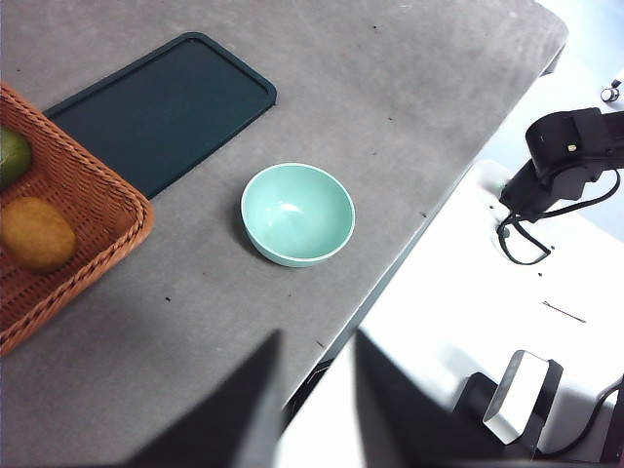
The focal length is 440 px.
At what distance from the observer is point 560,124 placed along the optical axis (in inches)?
18.99

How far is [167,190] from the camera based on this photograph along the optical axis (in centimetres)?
49.9

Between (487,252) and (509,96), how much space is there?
0.313 m

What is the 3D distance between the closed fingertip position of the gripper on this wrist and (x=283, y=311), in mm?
342

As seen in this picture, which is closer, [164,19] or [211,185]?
[211,185]

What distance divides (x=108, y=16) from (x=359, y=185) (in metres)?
0.418

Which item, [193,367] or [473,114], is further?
[473,114]

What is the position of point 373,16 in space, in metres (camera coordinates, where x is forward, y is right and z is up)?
(0.746, 0.091, 0.367)

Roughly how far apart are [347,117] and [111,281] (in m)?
0.368

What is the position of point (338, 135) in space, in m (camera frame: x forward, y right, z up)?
(0.598, 0.026, 0.135)

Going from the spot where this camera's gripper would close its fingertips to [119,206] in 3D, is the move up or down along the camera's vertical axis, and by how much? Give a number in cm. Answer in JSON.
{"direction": "up", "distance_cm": 5.7}

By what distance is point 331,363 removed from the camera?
448mm

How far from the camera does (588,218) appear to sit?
2.080 ft

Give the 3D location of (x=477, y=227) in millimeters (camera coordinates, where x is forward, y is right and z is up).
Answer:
(569, 202, 9)

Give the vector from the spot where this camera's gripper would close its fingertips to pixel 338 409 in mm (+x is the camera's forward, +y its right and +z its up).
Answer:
(302, 17, -137)

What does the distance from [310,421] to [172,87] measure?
43.5 cm

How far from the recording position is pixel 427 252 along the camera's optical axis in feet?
1.759

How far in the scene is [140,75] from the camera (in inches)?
22.34

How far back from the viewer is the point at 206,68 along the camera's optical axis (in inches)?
23.60

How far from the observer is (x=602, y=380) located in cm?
49.8

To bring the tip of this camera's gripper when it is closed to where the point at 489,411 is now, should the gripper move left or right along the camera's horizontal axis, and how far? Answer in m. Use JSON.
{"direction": "right", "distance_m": 0.159}

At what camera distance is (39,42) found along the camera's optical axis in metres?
0.561

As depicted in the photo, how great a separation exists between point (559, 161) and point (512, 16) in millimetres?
495

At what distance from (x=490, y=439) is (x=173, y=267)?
357 mm

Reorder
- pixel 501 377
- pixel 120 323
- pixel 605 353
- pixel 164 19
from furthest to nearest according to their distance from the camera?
1. pixel 164 19
2. pixel 605 353
3. pixel 501 377
4. pixel 120 323

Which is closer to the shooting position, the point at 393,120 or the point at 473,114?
the point at 393,120

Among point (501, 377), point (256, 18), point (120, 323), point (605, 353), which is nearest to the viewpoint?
point (120, 323)
